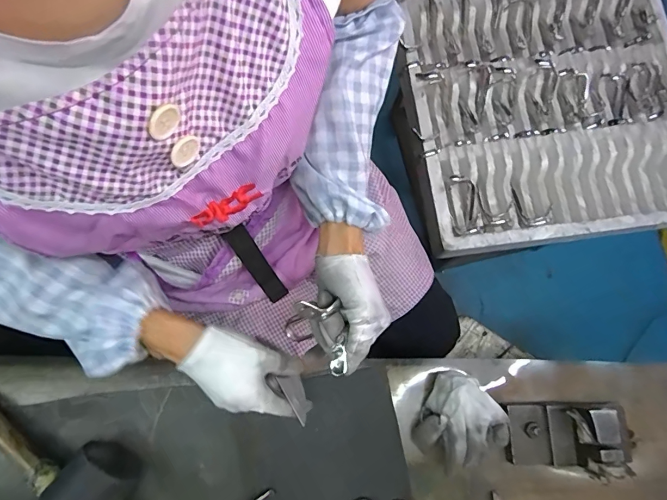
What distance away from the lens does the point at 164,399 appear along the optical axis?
48.0 cm

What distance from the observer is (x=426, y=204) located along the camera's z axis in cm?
80.2

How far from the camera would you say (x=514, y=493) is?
1.534 feet

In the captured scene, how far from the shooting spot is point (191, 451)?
1.541ft

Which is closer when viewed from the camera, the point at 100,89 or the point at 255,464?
the point at 100,89

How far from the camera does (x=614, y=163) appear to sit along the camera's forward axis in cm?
83.4

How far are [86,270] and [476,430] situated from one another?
1.322 ft

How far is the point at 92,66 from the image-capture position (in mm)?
201

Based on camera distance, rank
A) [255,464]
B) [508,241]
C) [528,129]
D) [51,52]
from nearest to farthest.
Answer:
[51,52] → [255,464] → [508,241] → [528,129]

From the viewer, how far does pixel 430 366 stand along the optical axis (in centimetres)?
49.2

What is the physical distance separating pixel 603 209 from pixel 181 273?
0.801m

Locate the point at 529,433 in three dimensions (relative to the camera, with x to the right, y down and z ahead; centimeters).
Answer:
(21.4, 20.1, 45.2)

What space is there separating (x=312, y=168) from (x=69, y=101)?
0.742 ft

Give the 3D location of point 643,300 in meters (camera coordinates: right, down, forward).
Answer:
(0.997, 0.162, 1.335)

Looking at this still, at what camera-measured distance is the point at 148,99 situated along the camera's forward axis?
196mm

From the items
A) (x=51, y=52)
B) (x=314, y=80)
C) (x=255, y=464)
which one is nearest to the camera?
(x=51, y=52)

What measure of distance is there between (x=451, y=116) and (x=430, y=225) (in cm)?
24.6

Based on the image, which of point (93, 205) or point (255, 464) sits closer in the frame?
point (93, 205)

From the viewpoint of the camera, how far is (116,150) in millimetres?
204

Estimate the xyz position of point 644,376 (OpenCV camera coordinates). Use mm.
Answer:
(366, 150, 488)

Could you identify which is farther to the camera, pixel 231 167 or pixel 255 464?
pixel 255 464

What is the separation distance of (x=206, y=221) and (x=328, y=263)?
13.0 centimetres

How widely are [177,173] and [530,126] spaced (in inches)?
31.66
